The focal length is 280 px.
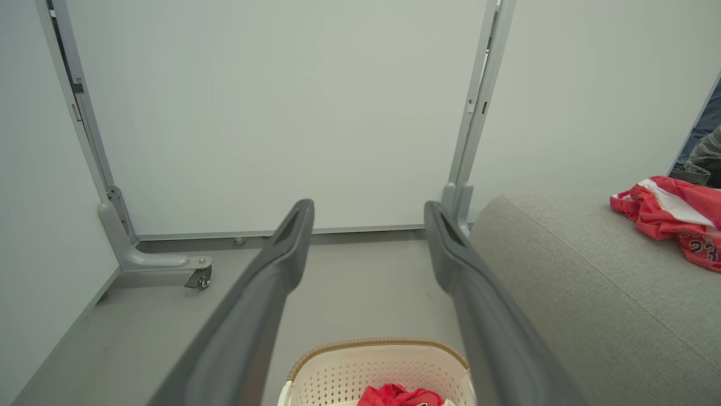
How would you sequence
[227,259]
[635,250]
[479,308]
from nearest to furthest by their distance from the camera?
[479,308] < [635,250] < [227,259]

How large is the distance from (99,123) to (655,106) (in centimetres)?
169.0

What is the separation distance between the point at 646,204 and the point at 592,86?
1.899 ft

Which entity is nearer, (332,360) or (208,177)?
(332,360)

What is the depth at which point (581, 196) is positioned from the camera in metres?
0.578

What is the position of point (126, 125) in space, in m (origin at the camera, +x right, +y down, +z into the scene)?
(-0.568, -0.170, 0.646)

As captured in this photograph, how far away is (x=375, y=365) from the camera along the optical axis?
48.7 cm

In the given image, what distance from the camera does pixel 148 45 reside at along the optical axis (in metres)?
0.586

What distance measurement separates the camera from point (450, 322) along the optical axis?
0.693 meters

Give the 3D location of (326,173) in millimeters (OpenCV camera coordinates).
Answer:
(-98, -65, 804)

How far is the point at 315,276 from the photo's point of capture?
0.805 meters

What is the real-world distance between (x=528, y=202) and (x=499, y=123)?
0.352 m

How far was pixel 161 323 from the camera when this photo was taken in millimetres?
630

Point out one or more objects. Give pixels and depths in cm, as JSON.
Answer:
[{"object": "pale panels", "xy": [281, 113], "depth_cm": 70.6}]

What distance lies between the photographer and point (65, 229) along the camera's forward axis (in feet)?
1.639

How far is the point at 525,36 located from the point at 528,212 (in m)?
0.512

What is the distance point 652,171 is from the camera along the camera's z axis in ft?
3.439

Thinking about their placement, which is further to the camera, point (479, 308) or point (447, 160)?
point (447, 160)
